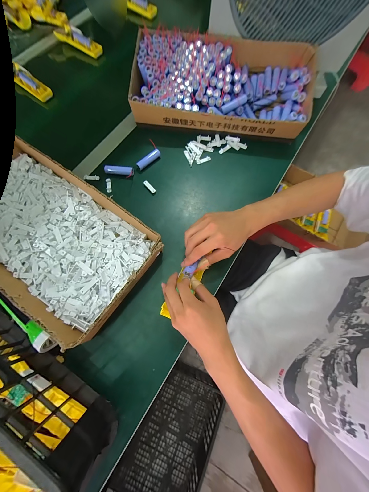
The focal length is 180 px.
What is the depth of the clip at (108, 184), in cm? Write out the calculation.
Edges: (108, 178), (109, 193)
True size ~ 3.5 cm
Size in the image = sqrt((109 - 108)**2 + (193 - 178)**2) = 15 px
Depth = focal length * true size / size in the image = 180 * 3.5 / 15 = 42.0 cm
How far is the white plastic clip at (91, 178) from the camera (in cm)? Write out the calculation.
Edges: (83, 177), (99, 178)
True size ~ 3.9 cm
Size in the image = sqrt((99 - 83)**2 + (178 - 177)**2) = 16 px
Depth = focal length * true size / size in the image = 180 * 3.9 / 16 = 43.9 cm
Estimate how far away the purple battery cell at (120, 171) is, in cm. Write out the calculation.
Edges: (103, 170), (134, 173)
True size ~ 7.3 cm
Size in the image = sqrt((134 - 103)**2 + (173 - 170)**2) = 31 px
Depth = focal length * true size / size in the image = 180 * 7.3 / 31 = 42.4 cm
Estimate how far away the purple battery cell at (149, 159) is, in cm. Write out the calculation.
Edges: (137, 167), (159, 151)
True size ~ 6.7 cm
Size in the image = sqrt((159 - 137)**2 + (167 - 151)**2) = 27 px
Depth = focal length * true size / size in the image = 180 * 6.7 / 27 = 44.7 cm
